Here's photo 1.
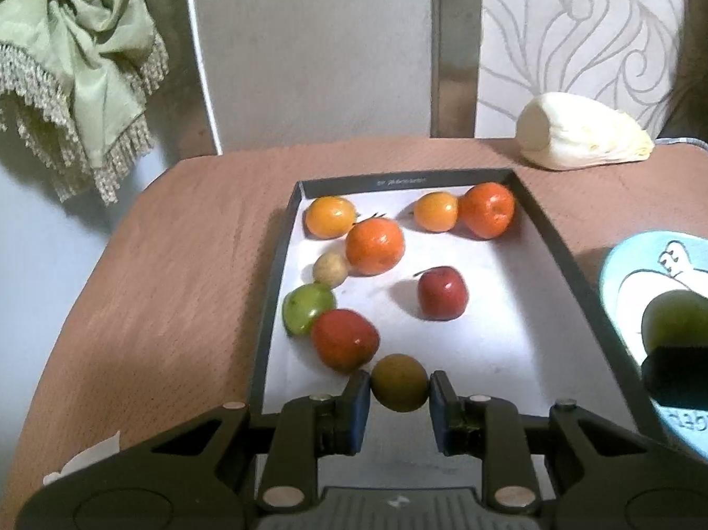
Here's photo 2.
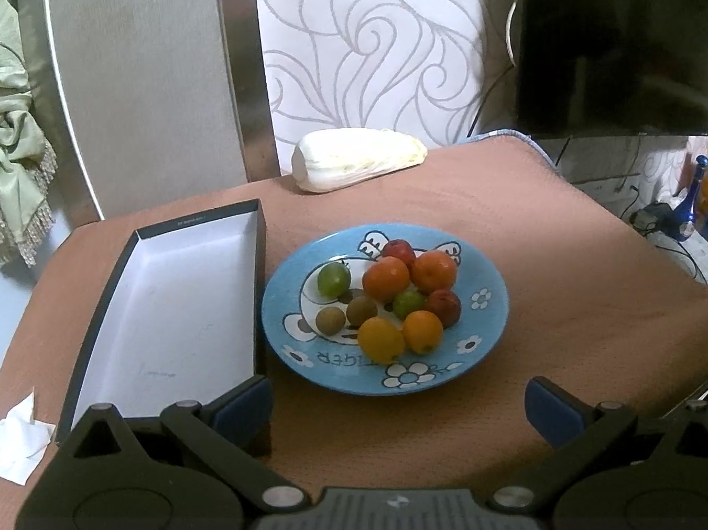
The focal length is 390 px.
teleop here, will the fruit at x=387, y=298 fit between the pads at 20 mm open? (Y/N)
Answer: N
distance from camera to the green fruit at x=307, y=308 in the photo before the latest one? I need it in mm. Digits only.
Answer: 213
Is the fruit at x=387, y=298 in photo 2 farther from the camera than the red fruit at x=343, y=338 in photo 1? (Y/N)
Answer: Y
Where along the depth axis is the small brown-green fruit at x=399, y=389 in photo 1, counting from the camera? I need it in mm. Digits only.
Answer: 143
